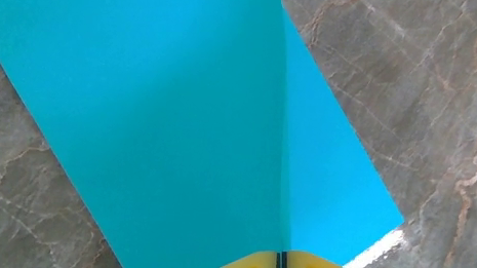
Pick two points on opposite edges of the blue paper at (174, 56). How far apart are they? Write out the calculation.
Real span ≈ 9.3 cm
Edges: (38, 124), (280, 4)
Span in pixels = √((280 − 38)² + (124 − 4)²) = 270 px
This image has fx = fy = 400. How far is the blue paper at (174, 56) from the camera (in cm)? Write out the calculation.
Distance from the camera = focal length × real span ÷ span in pixels = 400 × 9.3 ÷ 270 = 13.8 cm
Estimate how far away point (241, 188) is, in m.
0.14
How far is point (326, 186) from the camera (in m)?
0.15
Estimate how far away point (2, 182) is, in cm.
12.6
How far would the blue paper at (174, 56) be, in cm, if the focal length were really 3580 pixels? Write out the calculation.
Distance from the camera = focal length × real span ÷ span in pixels = 3580 × 9.3 ÷ 270 = 123.3 cm
